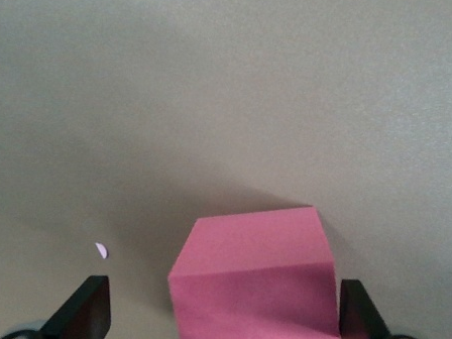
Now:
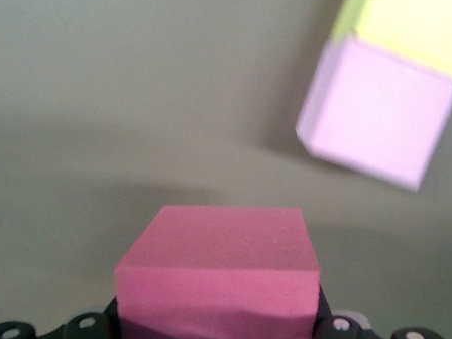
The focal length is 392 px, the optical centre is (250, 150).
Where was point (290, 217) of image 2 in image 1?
moved
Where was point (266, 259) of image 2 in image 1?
moved
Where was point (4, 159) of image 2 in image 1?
out of view
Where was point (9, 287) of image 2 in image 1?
out of view
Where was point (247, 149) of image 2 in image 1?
out of view
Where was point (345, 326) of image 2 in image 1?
on the gripper
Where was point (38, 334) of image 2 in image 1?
on the gripper
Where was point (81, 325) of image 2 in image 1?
on the gripper
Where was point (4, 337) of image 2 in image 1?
on the gripper
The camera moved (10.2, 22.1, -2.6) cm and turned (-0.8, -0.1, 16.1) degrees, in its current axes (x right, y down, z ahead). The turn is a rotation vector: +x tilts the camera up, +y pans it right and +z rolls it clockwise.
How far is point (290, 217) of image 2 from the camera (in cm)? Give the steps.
In image 1: it moved, so can't triangulate
Depth ≈ 15.2 cm
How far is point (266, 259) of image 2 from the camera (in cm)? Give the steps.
In image 1: it moved, so can't triangulate
Depth ≈ 11.4 cm
